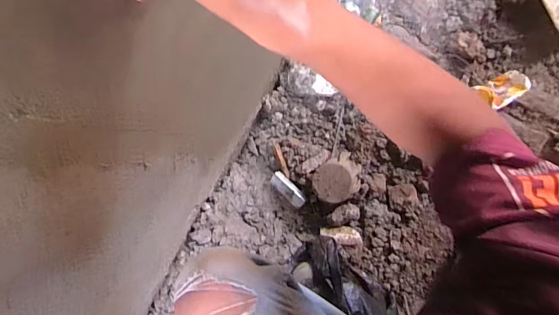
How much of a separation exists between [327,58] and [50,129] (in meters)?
0.21

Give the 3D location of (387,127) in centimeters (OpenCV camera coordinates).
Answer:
(9.3, -2.6, 33.3)

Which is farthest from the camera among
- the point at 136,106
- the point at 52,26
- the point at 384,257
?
the point at 384,257

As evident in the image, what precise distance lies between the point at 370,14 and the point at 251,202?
0.46 metres

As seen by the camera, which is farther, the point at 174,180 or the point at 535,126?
the point at 535,126

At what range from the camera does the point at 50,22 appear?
9.36 inches

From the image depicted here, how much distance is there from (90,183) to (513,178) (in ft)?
1.19

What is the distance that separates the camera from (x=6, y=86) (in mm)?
235

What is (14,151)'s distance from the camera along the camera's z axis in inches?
10.60

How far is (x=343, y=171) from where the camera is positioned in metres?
0.74

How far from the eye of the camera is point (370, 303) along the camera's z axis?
0.72m

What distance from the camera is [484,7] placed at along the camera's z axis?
73.5 cm

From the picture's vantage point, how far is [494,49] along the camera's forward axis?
2.394 ft

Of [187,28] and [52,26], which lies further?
[187,28]

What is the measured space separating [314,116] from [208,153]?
0.924 feet

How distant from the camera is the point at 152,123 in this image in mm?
418

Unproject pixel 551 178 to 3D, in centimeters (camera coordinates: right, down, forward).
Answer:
(18.9, 1.5, 26.8)

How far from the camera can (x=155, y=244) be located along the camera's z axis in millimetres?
628

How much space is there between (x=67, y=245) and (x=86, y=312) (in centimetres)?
19.3

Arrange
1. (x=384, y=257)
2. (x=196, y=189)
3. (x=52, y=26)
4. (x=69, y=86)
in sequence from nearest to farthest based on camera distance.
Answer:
(x=52, y=26), (x=69, y=86), (x=196, y=189), (x=384, y=257)

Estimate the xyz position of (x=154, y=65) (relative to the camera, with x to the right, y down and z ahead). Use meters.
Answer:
(-0.118, -0.087, 0.366)

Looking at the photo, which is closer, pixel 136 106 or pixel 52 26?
pixel 52 26

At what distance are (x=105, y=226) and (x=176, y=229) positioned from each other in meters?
0.25
